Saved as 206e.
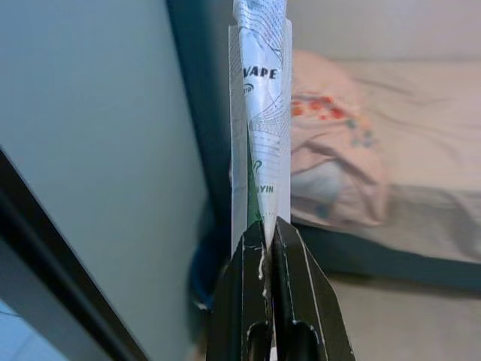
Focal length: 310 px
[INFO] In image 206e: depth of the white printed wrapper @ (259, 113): 4.1 inches
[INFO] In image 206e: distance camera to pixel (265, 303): 2.8 inches
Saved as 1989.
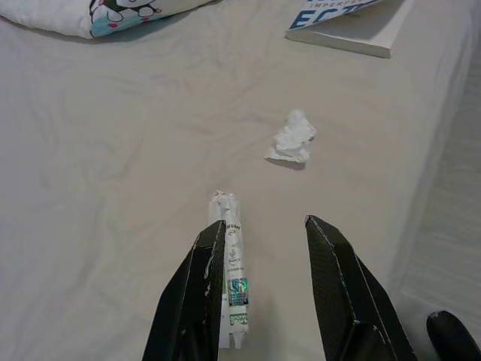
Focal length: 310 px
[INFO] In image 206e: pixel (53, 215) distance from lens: 14.4 inches
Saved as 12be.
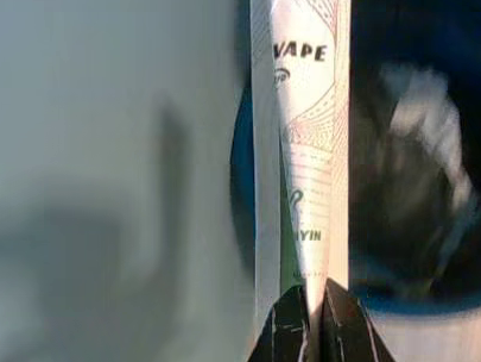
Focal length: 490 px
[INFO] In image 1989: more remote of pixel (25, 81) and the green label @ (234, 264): pixel (25, 81)
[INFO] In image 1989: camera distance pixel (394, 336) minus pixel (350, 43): -13.1 inches
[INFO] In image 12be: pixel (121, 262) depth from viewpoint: 11.2 inches
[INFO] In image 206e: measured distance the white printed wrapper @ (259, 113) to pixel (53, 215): 14.0 inches
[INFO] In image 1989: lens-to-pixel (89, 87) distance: 18.7 inches
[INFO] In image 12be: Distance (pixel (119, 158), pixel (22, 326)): 3.8 inches
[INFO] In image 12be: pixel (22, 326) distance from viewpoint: 8.4 inches
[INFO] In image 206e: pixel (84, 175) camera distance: 16.0 inches
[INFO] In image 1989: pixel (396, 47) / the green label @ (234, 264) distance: 13.1 inches
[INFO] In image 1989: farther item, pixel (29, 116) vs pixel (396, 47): pixel (29, 116)
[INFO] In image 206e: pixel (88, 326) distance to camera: 17.9 inches
